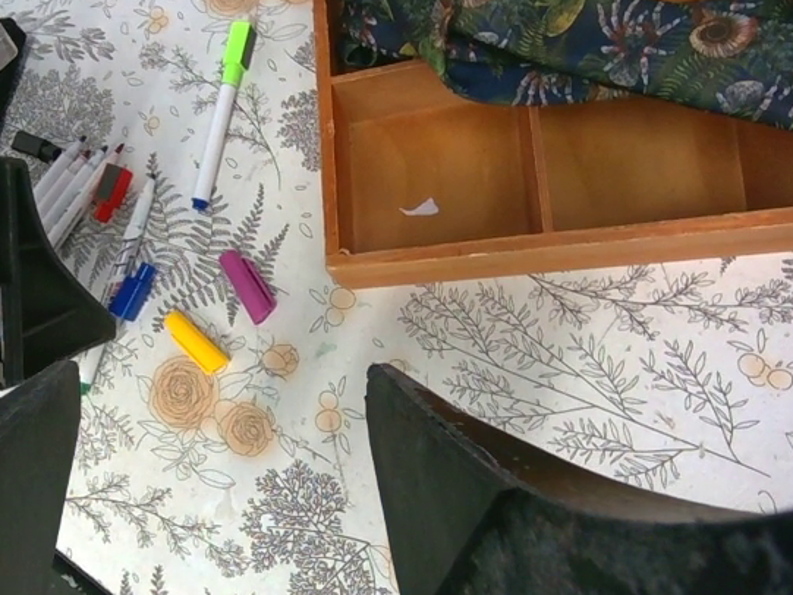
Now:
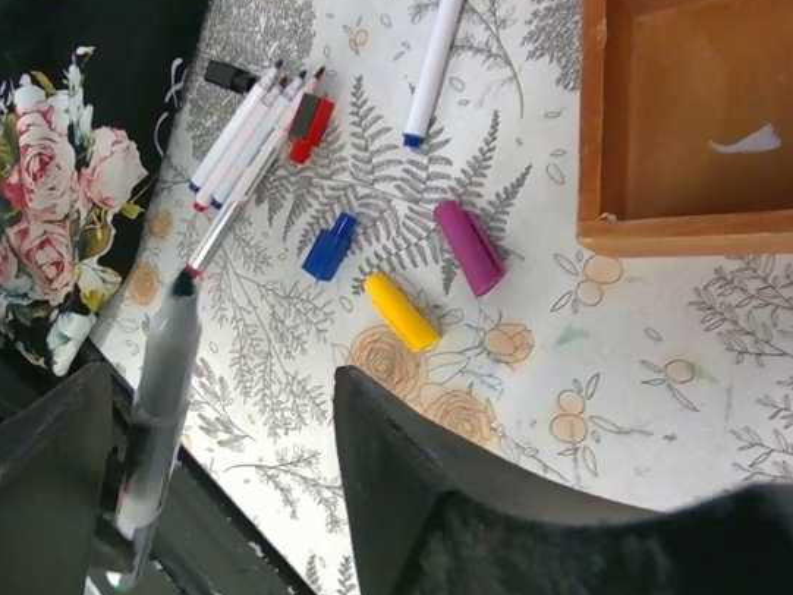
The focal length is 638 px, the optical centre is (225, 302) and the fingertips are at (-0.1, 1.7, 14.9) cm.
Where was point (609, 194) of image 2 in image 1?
[343, 238]
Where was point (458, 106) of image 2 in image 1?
[232, 179]
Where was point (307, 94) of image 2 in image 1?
[109, 164]
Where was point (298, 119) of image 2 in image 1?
[102, 185]
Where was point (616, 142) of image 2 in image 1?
[345, 204]
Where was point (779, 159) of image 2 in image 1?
[438, 219]
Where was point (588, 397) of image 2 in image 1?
[340, 395]
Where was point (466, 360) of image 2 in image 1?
[249, 377]
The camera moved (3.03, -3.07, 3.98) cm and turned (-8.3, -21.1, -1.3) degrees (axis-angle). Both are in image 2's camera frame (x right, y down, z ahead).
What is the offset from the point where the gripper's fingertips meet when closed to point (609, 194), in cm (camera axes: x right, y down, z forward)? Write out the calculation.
In image 1: (343, 238)
Lens distortion: small
Corrected for the turn = (343, 238) rotated by (8.3, 21.1, 1.3) degrees = (628, 130)
Parallax in y = 130 - 194 = -64 px
Pixels from centre = 130 - 302 = -172 px
Depth = (focal length * move down - pixels from centre * move ahead) / parallax = (638 * (-3.07) - (-172) * 3.98) / (-64) = (-1958.66 - (-684.56)) / (-64) = -1274.1 / (-64) = 19.9 cm
Right of the camera: about 12.1 cm
Down from the camera: about -3.4 cm
From the fingertips = (right, down, depth) - fingertips = (12.1, -3.4, 19.9) - (-0.1, 1.7, 14.9) = (12.2, -5.1, 5.0) cm
Is that point where the fingertips would close? no
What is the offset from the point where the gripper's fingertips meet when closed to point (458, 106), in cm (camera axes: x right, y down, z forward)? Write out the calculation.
In image 1: (232, 179)
Lens distortion: small
Corrected for the turn = (232, 179) rotated by (8.3, 21.1, 1.3) degrees = (490, 68)
Parallax in y = 68 - 106 = -38 px
Pixels from centre = 68 - 302 = -234 px
Depth = (focal length * move down - pixels from centre * move ahead) / parallax = (638 * (-3.07) - (-234) * 3.98) / (-38) = (-1958.66 - (-931.32)) / (-38) = -1027.34 / (-38) = 27.0 cm
Right of the camera = (x - centre x) * depth / focal length = (458 - 225) * 27.0 / 638 = 9.9 cm
Down from the camera = (y - centre y) * depth / focal length = (106 - 302) * 27.0 / 638 = -8.3 cm
From the fingertips = (right, down, depth) - fingertips = (9.9, -8.3, 27.0) - (-0.1, 1.7, 14.9) = (10.0, -10.0, 12.1) cm
Is that point where the fingertips would close? no
